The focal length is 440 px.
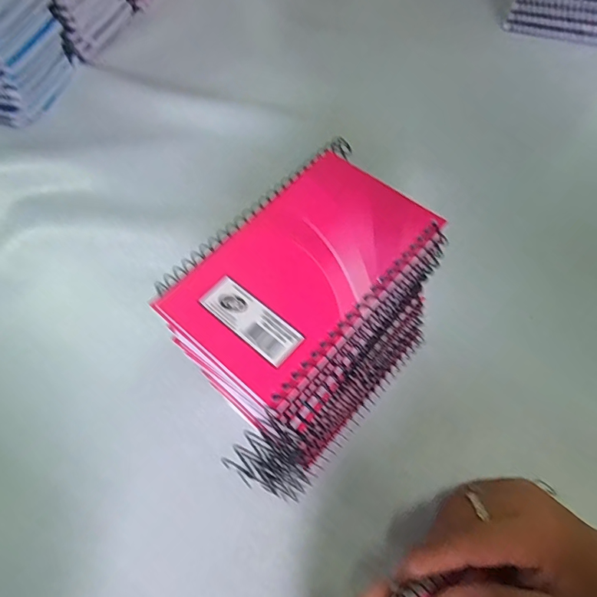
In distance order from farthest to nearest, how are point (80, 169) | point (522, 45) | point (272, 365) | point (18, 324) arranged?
point (522, 45) → point (80, 169) → point (18, 324) → point (272, 365)

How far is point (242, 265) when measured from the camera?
221 millimetres

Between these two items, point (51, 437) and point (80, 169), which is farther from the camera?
point (80, 169)

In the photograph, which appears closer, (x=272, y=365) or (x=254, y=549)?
(x=272, y=365)

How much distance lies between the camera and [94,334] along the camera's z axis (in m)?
0.353

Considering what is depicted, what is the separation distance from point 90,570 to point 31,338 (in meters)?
0.181

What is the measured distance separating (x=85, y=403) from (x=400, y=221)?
10.22 inches

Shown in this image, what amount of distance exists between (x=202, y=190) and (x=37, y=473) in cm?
26.5

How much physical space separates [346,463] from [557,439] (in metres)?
0.142

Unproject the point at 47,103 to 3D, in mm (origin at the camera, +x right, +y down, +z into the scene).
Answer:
(-271, -211, 478)

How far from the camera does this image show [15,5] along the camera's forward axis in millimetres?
410

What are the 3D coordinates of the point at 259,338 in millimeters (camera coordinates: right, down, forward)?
(-18, 18, 201)

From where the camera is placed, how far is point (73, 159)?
440mm

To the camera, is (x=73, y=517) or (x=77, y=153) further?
(x=77, y=153)

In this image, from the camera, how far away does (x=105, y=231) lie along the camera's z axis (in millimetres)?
400

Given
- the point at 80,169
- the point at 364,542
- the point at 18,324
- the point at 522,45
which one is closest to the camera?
the point at 364,542

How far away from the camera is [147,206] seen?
413 millimetres

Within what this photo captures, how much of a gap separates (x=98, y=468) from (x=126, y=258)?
173 mm

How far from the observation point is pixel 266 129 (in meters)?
0.445

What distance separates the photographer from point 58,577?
0.267 m

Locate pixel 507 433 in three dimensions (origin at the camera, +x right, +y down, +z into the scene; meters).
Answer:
(0.142, 0.091, 0.300)

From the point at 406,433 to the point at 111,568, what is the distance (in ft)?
0.673

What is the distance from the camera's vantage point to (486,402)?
30.9 centimetres
